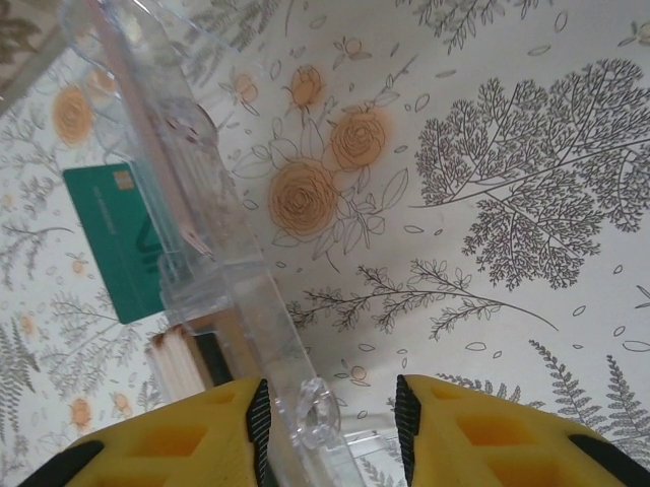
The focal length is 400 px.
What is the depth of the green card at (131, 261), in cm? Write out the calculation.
True size ≈ 8.4 cm
Endpoints: (94, 167), (152, 314)
Size in pixels = √((152 − 94)² + (314 − 167)²) = 158 px
Distance from the camera = focal length × true size ÷ size in pixels = 400 × 8.4 ÷ 158 = 21.3 cm
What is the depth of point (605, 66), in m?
0.15
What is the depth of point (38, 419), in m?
0.31
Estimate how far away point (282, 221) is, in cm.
21.0
